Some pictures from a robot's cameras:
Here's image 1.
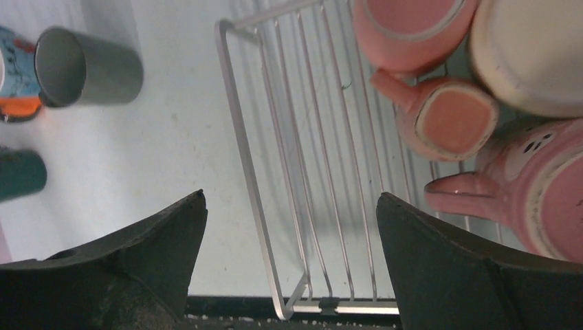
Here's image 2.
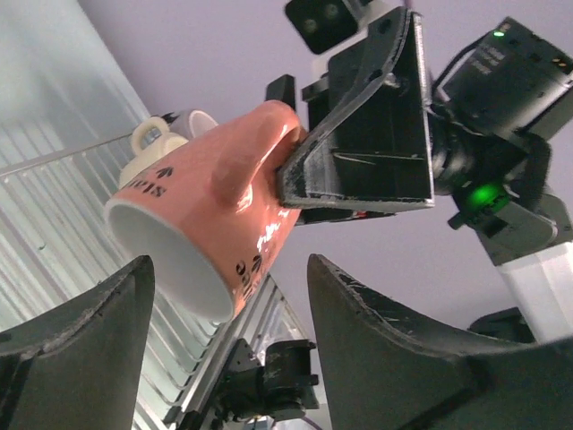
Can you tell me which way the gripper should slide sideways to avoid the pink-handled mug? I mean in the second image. Right.
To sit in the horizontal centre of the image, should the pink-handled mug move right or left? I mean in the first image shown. Left.
